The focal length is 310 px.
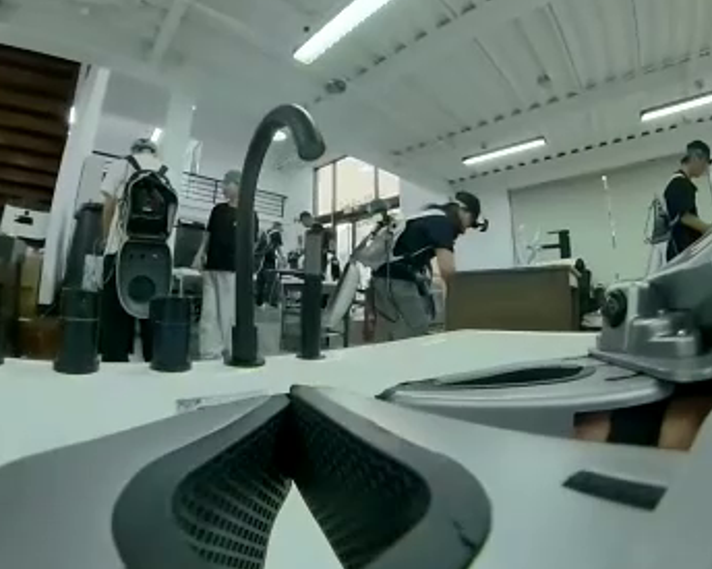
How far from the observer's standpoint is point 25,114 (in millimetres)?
1851

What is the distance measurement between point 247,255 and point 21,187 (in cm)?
455.0

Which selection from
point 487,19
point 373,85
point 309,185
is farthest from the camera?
point 309,185

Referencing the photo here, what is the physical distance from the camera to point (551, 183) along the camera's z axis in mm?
5131

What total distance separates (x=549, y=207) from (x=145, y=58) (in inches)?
249.88

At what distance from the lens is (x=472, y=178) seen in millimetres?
5844

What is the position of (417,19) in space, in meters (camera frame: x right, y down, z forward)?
(0.610, -2.180, 2.077)

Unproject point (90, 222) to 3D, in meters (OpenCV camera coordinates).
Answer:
(-2.270, -0.470, 2.047)

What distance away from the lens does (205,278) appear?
85.34 inches

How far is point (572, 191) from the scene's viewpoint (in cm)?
493.9

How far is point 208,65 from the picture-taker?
7.929 ft

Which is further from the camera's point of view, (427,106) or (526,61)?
(427,106)

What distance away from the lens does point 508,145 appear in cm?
394.2

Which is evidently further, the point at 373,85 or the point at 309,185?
the point at 309,185

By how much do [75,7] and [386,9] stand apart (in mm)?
2660

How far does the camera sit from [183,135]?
2391 mm

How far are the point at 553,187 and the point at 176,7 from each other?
6.077 metres

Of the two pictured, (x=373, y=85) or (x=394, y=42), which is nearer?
(x=394, y=42)

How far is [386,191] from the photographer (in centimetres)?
528.2

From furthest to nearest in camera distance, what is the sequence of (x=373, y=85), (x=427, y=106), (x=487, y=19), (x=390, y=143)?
(x=390, y=143) > (x=427, y=106) > (x=373, y=85) > (x=487, y=19)

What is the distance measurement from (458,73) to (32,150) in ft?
16.119

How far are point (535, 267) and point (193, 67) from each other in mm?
3328

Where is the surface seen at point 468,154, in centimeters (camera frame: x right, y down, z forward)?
(178.1, -193.4, 447.7)
